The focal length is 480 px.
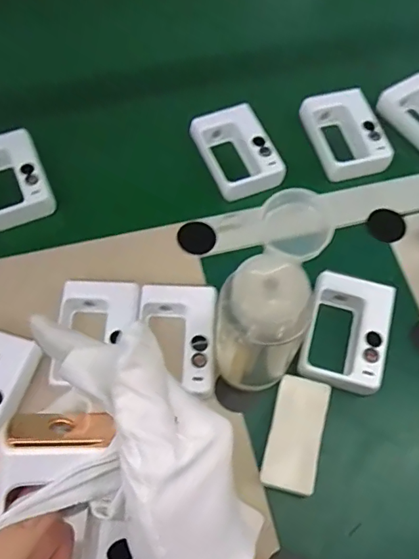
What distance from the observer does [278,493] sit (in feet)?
1.173

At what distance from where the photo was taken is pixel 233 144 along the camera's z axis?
1.779 feet

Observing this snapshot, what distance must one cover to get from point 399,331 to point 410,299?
3.4 centimetres

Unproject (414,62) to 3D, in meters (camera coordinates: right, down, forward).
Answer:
(0.375, -0.392, 0.917)

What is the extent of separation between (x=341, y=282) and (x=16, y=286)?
0.301m

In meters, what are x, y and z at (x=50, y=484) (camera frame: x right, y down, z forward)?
(-0.062, 0.080, 0.181)

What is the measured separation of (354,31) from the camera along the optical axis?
873 millimetres

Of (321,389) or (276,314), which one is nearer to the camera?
(276,314)

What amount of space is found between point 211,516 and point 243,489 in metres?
0.185

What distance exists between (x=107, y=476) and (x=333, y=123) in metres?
0.475

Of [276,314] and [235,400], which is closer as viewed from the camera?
[276,314]

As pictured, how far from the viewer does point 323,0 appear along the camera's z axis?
84.1cm

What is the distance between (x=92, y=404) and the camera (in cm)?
20.2

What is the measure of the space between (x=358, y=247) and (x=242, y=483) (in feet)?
0.835

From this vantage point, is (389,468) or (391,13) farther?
(391,13)

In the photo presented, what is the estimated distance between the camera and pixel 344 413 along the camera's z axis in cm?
39.0

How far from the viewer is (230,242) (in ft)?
1.549

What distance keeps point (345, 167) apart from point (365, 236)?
0.243 ft

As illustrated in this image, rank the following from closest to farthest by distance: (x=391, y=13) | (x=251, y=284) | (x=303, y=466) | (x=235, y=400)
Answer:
(x=251, y=284) → (x=303, y=466) → (x=235, y=400) → (x=391, y=13)

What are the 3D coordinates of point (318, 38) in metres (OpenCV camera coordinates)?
(0.186, -0.409, 0.864)

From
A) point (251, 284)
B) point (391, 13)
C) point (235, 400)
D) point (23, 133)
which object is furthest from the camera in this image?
point (391, 13)

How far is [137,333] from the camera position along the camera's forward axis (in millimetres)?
171

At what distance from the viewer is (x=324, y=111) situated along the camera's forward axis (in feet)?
1.789
